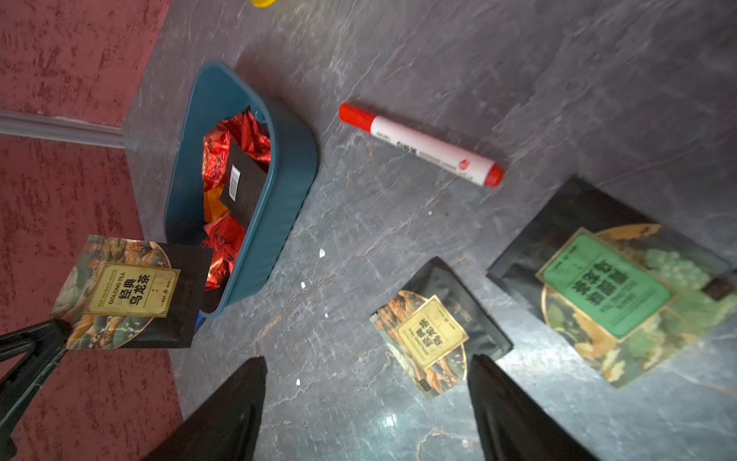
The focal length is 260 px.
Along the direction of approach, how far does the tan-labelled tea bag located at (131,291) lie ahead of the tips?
Something like 9.2 cm.

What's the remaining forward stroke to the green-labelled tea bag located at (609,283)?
Close to 5.7 cm.

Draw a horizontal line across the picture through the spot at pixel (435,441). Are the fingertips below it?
No.

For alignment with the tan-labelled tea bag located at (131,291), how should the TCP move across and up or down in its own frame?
Shift 17.9 cm to the left and 4.2 cm down.

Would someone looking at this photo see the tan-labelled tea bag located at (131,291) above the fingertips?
Yes.

